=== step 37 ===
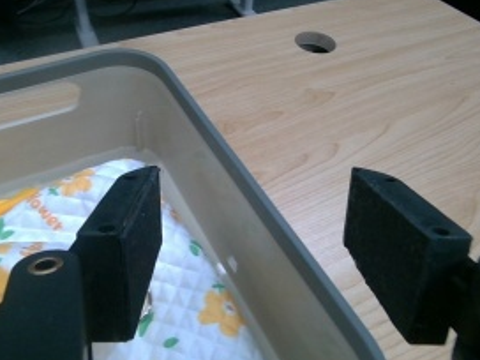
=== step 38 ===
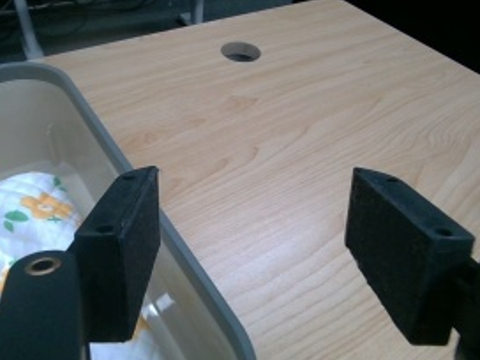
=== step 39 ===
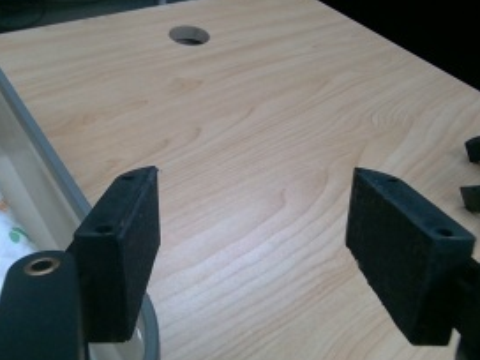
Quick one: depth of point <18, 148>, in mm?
approximately 233 mm
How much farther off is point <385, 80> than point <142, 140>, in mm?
approximately 134 mm
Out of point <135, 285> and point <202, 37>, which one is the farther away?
point <202, 37>
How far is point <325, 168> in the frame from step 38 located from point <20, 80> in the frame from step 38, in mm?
approximately 253 mm
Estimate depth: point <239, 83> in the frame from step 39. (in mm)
approximately 403 mm
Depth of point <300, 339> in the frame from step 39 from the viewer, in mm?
approximately 231 mm
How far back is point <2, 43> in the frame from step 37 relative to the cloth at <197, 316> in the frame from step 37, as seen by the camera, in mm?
approximately 1259 mm
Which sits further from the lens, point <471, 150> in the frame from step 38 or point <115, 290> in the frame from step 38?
point <471, 150> in the frame from step 38
